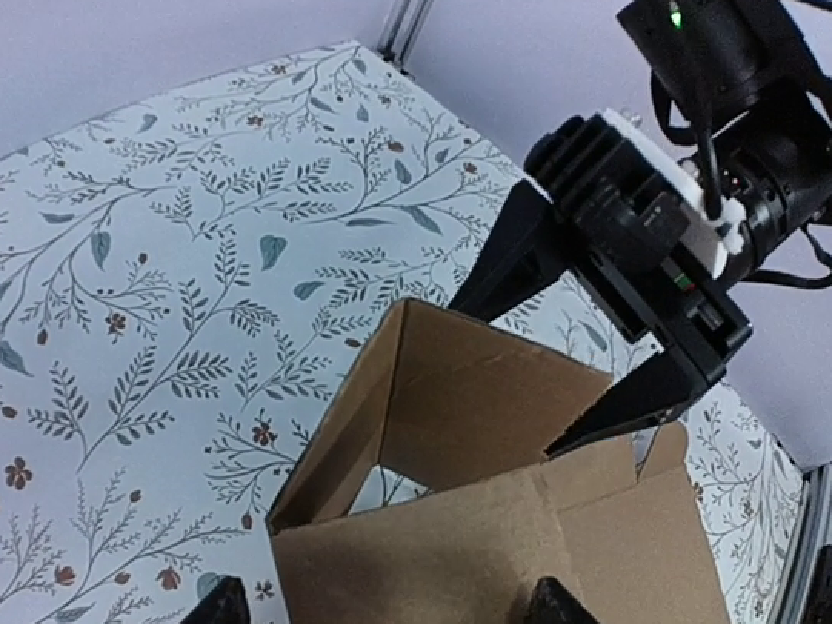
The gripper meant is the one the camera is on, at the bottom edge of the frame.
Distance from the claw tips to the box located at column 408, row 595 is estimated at 0.6 cm.
